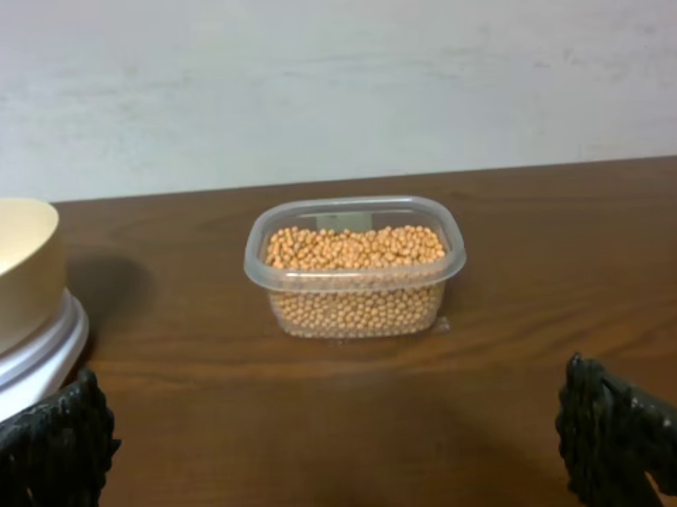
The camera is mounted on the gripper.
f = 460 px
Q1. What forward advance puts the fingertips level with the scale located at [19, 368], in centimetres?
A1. 17.1

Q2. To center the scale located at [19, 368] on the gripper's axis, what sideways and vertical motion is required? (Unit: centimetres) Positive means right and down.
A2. (-20.6, 12.7)

